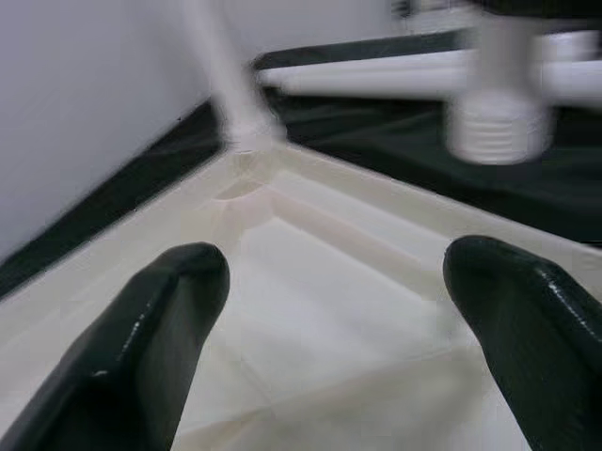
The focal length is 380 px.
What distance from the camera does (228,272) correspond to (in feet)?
0.346

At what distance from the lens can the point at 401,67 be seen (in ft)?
1.331

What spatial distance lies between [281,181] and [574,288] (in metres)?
0.258

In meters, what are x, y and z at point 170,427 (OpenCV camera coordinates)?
(-0.026, 0.039, 0.074)

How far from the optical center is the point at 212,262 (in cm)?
9.2

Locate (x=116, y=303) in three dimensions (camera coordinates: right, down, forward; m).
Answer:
(-0.033, 0.014, 0.067)

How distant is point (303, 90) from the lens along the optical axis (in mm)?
475

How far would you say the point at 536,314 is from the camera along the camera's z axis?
6.7 cm

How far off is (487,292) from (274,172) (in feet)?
0.839

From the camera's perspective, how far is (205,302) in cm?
9.0

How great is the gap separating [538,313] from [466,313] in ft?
0.094

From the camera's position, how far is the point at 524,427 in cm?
7.2

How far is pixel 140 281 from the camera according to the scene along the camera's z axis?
2.84 inches

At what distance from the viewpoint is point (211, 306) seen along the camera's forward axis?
95 mm

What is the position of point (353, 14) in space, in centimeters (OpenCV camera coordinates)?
(11.1, -46.6, 83.9)
